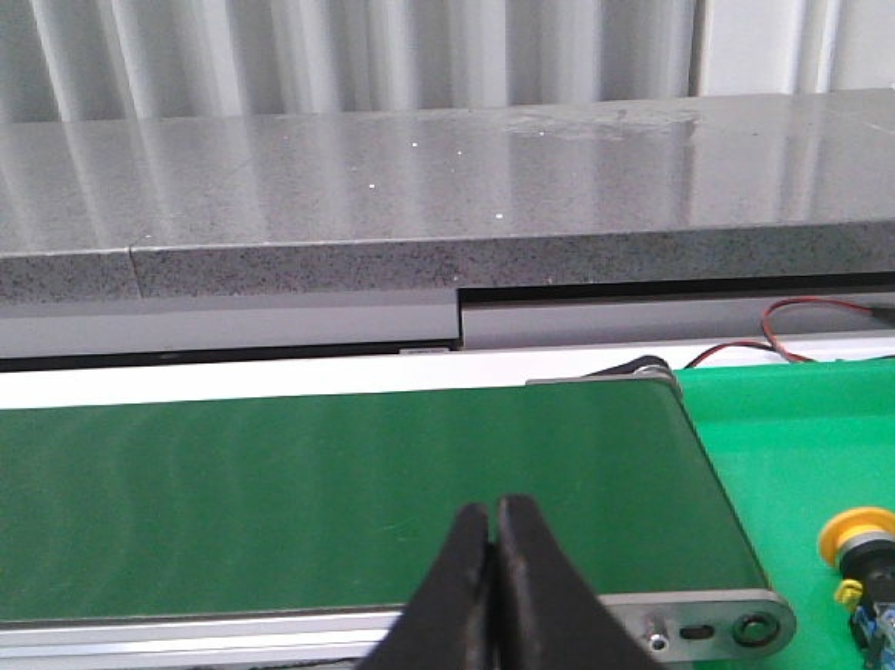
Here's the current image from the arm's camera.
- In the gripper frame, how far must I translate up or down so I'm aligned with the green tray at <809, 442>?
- 136 millimetres down
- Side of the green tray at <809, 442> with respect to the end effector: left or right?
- right
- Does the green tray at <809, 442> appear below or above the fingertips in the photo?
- above
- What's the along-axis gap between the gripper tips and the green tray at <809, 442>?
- around 304 millimetres
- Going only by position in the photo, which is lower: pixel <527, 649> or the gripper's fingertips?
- pixel <527, 649>
